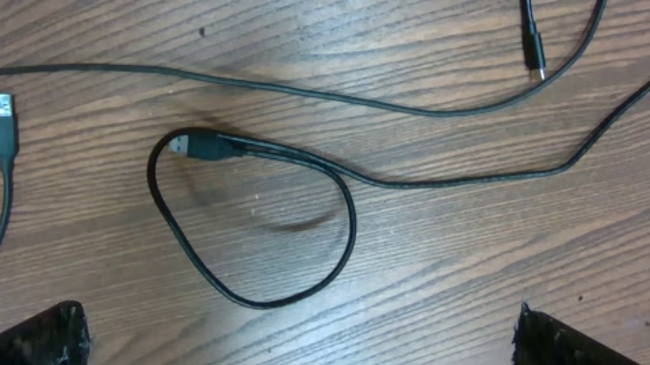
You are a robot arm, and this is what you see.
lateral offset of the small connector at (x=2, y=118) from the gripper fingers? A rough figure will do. Left: 19 cm
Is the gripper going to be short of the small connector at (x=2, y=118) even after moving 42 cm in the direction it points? Nope
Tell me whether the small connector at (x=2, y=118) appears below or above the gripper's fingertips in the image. Above
